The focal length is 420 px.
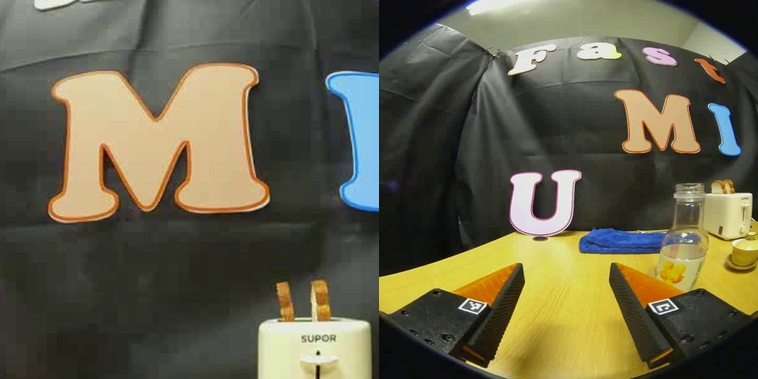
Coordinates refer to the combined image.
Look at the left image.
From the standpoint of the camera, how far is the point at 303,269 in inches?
27.89

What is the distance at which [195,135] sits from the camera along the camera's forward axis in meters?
0.75

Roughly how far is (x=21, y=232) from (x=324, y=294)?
1.934ft

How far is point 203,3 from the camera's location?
2.858 ft

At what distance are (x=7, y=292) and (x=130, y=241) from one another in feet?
0.96

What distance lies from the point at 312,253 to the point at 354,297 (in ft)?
0.40

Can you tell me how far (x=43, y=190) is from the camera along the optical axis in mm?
779

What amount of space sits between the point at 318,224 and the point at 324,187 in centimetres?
8.2

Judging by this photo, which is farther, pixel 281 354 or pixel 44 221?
pixel 44 221

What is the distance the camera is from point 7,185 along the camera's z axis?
2.628ft

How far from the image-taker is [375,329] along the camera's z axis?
63.7 centimetres

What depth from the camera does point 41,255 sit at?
75.6cm

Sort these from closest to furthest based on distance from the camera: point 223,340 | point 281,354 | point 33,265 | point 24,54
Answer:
point 281,354, point 223,340, point 33,265, point 24,54

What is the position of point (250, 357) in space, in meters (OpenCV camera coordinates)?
(0.111, 0.339, 0.666)

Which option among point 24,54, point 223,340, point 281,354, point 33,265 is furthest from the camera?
point 24,54

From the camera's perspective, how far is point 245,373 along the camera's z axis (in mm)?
657

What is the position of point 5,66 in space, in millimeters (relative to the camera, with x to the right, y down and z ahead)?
(-429, -364, 876)

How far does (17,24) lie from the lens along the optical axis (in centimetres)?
92.0

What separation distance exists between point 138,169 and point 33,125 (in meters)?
0.27

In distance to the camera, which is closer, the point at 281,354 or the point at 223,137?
the point at 281,354

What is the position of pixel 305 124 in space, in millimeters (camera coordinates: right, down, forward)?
(214, -149, 754)

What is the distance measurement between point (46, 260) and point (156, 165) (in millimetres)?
298

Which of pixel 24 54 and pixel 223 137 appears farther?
pixel 24 54
